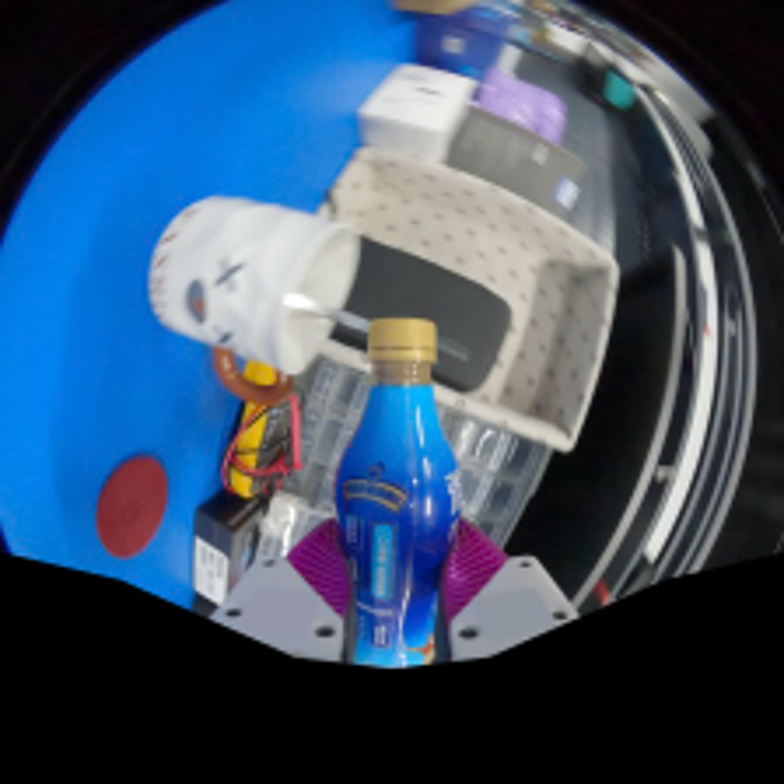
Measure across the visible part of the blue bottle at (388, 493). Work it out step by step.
Physical span ≈ 4.6 cm
Edge pixels: (337, 493), (460, 493)
Span in the image = 460 - 337 = 123 px
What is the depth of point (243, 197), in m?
0.154
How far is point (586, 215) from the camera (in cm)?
52.3
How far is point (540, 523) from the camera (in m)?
0.420
